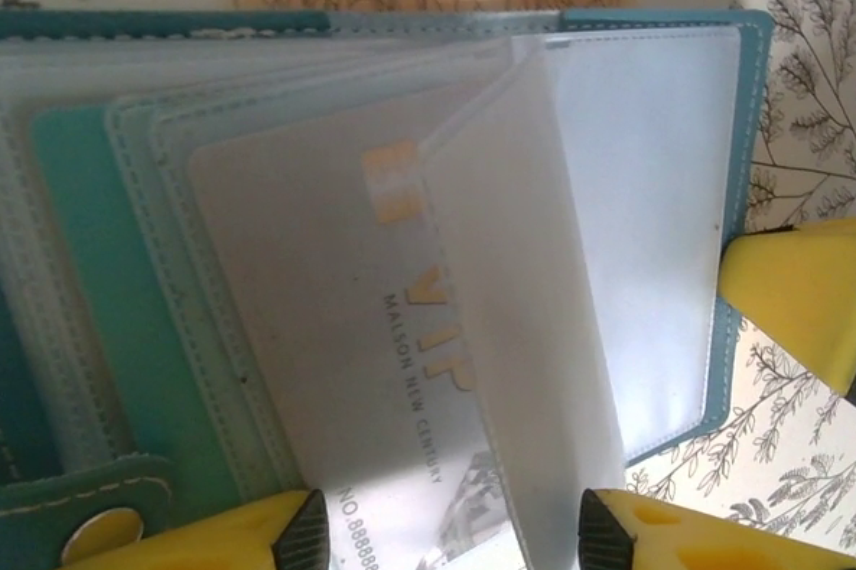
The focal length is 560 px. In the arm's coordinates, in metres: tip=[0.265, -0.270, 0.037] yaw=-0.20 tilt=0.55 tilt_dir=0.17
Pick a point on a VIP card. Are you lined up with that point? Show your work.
VIP card: at (338, 396)
Spot straight below the gripper: (411, 471)
Gap right in the image ~ -0.013 m
Gap up in the image ~ 0.019 m
Image right, in the arm's axes = (cos(yaw), sin(yaw)) = (cos(-0.20), sin(-0.20)) = (0.980, -0.199)
Image up, in the arm's axes = (-sin(yaw), cos(yaw)) = (0.199, 0.980)
Move = gap right * image right + gap up * image up = -0.013 * (0.980, -0.199) + 0.019 * (0.199, 0.980) = (-0.009, 0.021) m
New position = tip + move = (0.265, -0.270) + (-0.009, 0.021) = (0.256, -0.249) m
Length of the move = sqrt((-0.009)**2 + 0.021**2) = 0.023 m
Lined up (within 0.02 m)? 0.023 >= 0.02, so no
